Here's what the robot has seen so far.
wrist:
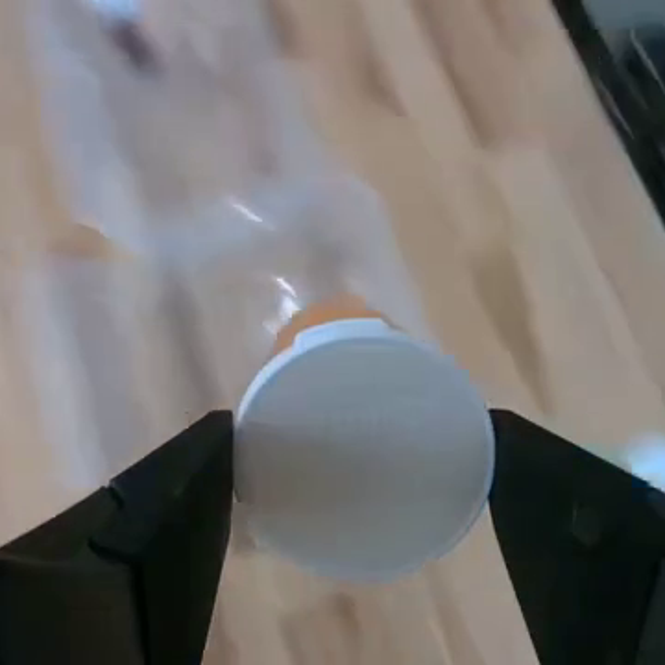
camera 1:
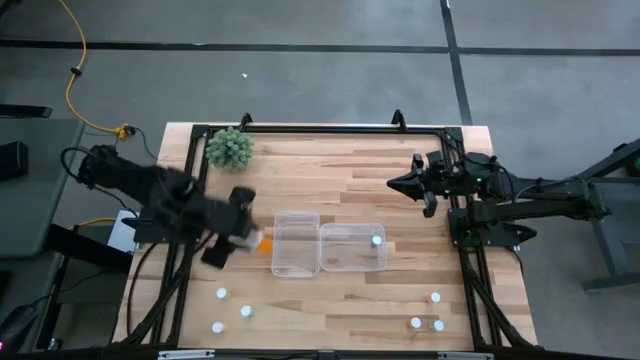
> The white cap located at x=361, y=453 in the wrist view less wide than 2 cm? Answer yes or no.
No
